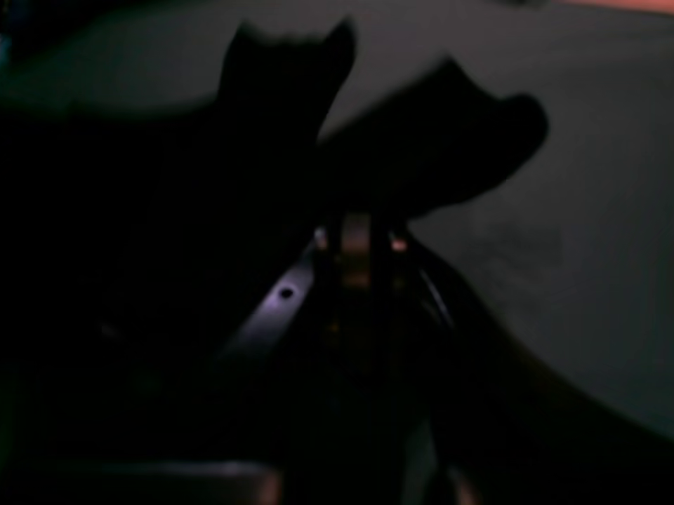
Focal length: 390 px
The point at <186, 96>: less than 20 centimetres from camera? No
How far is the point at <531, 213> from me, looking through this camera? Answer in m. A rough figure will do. Roughly 0.25 metres from the viewpoint.
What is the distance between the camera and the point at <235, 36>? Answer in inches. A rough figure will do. Roughly 16 inches.
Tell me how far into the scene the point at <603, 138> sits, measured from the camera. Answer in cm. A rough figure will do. About 26 centimetres from the camera.
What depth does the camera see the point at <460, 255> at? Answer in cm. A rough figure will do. Depth: 25 centimetres.
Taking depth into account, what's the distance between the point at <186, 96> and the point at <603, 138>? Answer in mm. Best guess: 371 millimetres.
